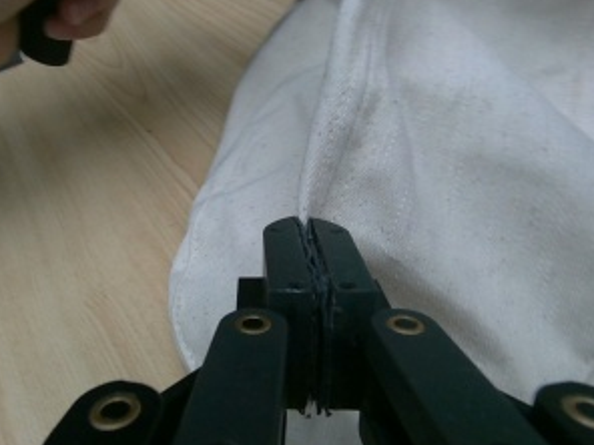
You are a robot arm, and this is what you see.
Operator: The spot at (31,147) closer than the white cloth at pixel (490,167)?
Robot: no
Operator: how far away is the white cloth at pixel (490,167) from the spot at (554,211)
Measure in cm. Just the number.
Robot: 2.3
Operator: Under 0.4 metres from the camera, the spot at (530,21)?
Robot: yes
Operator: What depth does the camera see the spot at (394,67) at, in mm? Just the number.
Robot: 155
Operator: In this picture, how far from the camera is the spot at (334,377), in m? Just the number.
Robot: 0.076
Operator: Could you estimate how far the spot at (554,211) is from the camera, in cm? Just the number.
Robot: 13.7
